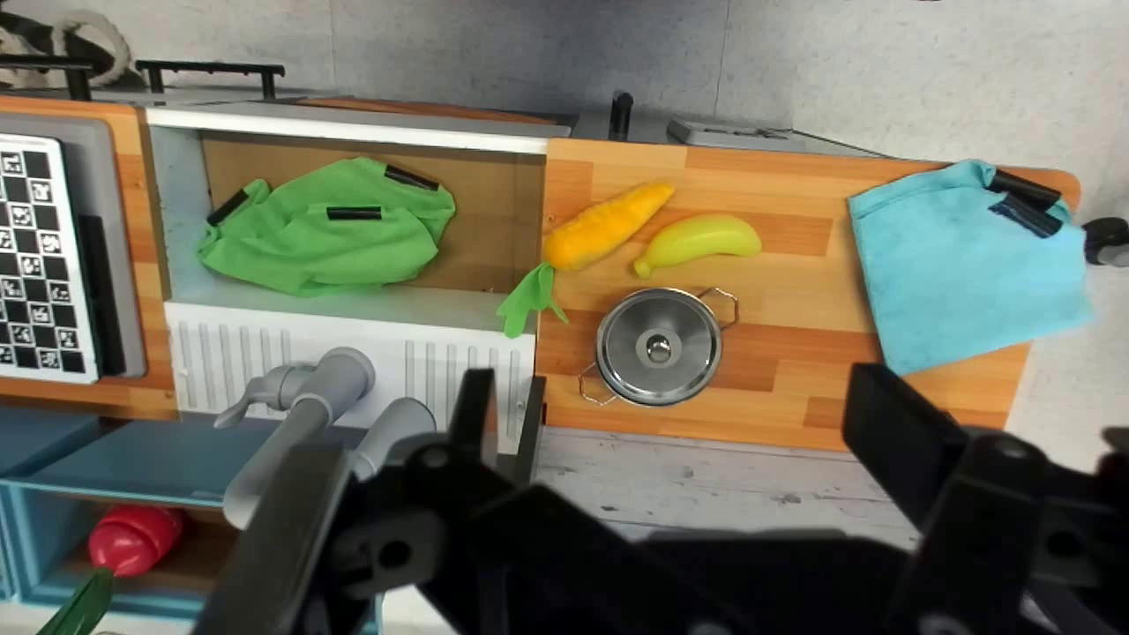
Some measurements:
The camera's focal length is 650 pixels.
Quick question, how long is the green cloth at (325, 228)? Round it. Spell it out. -> ten inches
I'm trying to figure out if the sink at (495, 220) or the blue cloth at (960, 272) is closer to the camera. Which? -> the blue cloth
depth of the yellow banana at (701, 243)
Round it. Spell it out. -> nineteen inches
How much jaw opening does the green cloth at (325, 228) require? Round it. Spell it out. -> four inches
